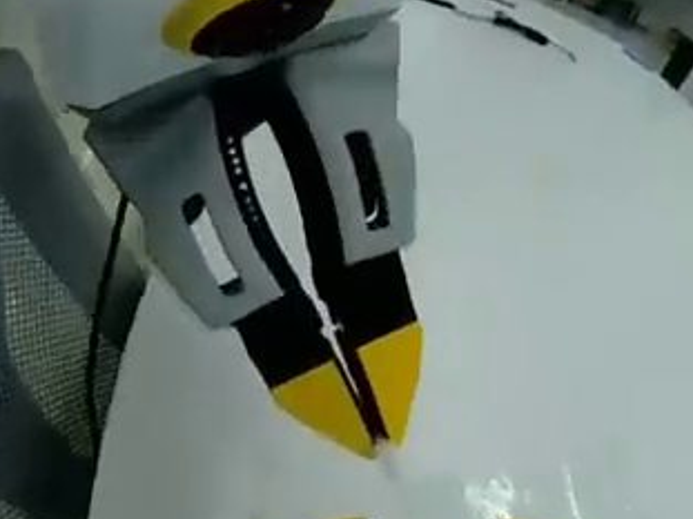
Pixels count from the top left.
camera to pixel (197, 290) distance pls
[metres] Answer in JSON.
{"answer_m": 0.126}

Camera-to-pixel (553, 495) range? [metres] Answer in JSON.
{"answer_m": 0.232}

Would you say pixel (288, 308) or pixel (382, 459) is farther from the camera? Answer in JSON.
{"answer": "pixel (382, 459)"}

